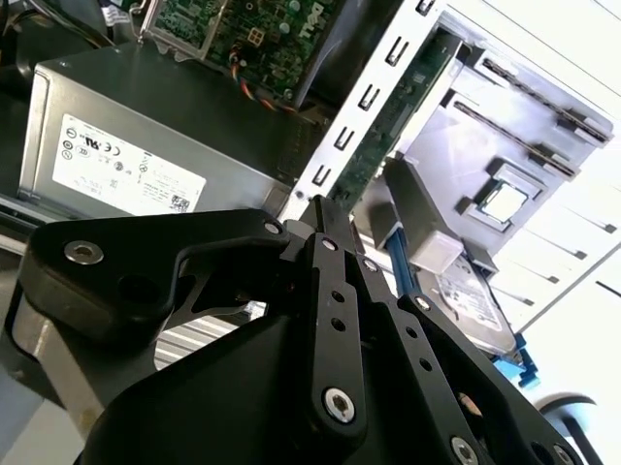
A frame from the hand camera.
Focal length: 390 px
The photo places the point at (595,309) at a depth of 148.3 cm.
The photo places the point at (435,316) at a depth of 11.2 cm.
The photo places the point at (319,192) at a depth of 19.9 cm.
The photo places the point at (16,52) at a depth of 31.3 cm.
The photo places the point at (35,407) at a depth of 40.1 cm.
